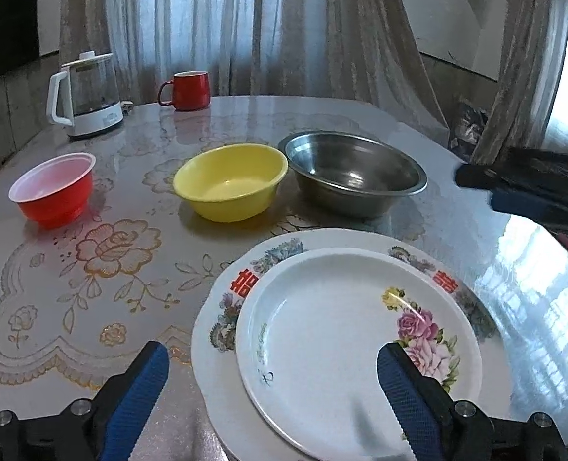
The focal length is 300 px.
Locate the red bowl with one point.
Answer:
(52, 189)

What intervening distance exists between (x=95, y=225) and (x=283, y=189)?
0.22 m

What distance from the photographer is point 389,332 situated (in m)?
0.19

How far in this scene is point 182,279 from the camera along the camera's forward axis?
234 mm

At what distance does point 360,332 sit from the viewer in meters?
0.19

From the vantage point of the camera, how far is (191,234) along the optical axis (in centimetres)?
28.1

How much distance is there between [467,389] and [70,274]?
31.9 centimetres

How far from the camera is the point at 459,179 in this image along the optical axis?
0.19m

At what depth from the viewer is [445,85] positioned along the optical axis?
2135mm

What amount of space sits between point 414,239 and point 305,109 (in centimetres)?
49.6

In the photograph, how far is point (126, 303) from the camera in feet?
0.68

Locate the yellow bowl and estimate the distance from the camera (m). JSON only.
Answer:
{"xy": [231, 181], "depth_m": 0.340}

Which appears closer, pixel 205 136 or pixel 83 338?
pixel 83 338

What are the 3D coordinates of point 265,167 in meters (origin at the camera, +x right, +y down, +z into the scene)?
(-0.020, -0.070, 0.331)

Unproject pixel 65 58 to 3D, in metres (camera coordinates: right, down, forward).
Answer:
(-1.233, -1.046, 1.204)

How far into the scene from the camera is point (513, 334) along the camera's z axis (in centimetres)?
21.1

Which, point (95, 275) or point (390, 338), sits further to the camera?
point (95, 275)

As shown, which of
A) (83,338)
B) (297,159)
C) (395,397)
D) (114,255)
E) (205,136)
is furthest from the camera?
(205,136)

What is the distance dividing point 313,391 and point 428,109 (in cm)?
212.4
